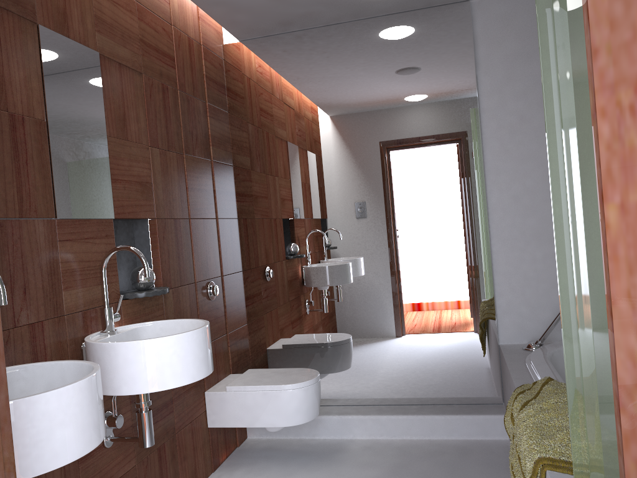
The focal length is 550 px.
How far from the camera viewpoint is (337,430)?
3056mm

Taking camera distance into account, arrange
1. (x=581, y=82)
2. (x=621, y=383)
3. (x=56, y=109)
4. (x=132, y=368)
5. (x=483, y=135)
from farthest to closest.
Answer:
(x=483, y=135) → (x=56, y=109) → (x=132, y=368) → (x=581, y=82) → (x=621, y=383)

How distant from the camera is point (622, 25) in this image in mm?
365

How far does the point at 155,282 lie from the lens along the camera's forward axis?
2.43 metres

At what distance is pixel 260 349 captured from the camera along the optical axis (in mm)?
3316

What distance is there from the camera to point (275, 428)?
278cm

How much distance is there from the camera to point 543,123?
2.92 m

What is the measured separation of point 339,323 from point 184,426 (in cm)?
107

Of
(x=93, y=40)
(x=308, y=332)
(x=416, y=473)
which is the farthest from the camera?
(x=308, y=332)

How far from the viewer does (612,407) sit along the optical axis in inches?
39.6

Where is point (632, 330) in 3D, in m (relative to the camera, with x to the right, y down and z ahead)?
(0.22, 0.06, 0.38)

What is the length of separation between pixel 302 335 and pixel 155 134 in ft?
4.74

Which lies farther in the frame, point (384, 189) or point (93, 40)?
point (384, 189)

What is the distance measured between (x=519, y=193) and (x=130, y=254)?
6.57 feet

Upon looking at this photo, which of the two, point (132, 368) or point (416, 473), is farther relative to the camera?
point (416, 473)

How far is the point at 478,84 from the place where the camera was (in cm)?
299

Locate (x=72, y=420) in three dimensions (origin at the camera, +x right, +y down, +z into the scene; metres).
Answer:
(-0.54, 0.40, 1.21)

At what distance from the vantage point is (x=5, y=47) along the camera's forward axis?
1657 mm

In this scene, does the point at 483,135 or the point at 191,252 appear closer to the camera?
the point at 191,252

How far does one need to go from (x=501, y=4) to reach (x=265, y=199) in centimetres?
168

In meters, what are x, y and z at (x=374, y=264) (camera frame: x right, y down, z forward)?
(0.32, 0.14, 3.13)

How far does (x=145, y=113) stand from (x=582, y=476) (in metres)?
2.08

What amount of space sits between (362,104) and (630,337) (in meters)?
2.86
